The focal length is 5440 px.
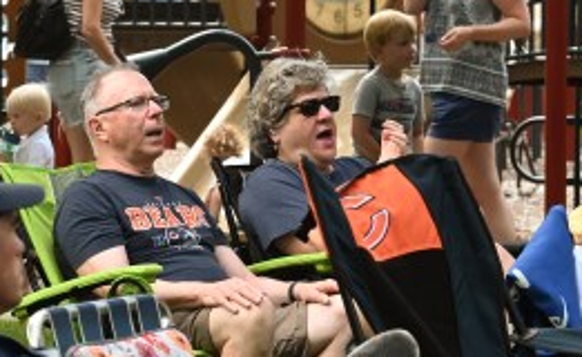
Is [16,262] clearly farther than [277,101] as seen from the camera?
No

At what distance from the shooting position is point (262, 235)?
1660 centimetres

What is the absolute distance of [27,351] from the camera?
9859mm

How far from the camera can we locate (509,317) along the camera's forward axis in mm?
12387

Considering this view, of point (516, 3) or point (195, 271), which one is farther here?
point (516, 3)

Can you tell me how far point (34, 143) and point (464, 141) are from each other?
10.6 ft

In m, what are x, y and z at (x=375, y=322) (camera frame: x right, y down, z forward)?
(0.18, 0.31, 11.68)

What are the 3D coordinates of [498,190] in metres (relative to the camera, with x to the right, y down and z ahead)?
(0.86, 0.05, 22.58)

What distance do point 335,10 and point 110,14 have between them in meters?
6.88

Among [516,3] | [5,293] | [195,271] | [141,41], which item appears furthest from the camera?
[141,41]

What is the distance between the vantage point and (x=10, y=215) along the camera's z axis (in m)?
9.63

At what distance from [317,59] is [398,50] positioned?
434 cm

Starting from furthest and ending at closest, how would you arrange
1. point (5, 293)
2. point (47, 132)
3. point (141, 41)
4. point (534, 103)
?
point (534, 103) → point (141, 41) → point (47, 132) → point (5, 293)

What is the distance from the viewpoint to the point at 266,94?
1676 cm

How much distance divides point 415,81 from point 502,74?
1.16 feet

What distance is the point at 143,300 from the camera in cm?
1219

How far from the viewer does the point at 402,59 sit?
21614 millimetres

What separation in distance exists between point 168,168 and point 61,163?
16819 millimetres

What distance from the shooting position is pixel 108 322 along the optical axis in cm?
1202

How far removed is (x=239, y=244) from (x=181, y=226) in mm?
2551

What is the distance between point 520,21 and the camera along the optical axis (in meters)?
21.6

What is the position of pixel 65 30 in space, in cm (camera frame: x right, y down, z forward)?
(-99, -65, 2394)

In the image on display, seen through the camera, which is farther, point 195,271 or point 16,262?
point 195,271
